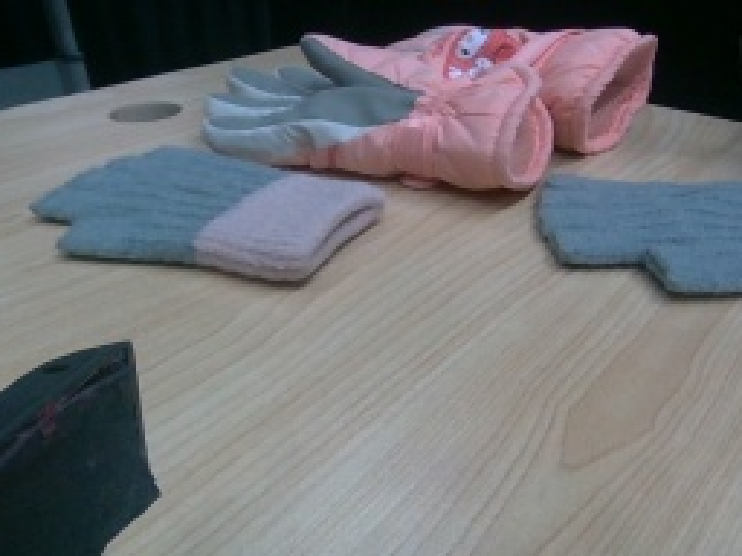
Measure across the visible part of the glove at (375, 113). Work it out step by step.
Actual size ≈ 19.4 cm
Endpoints: (225, 95), (550, 136)
Apparent size = √((550 - 225)² + (136 - 95)²) = 328 px
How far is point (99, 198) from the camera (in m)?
0.298
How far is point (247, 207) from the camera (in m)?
0.277
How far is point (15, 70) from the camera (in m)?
1.437
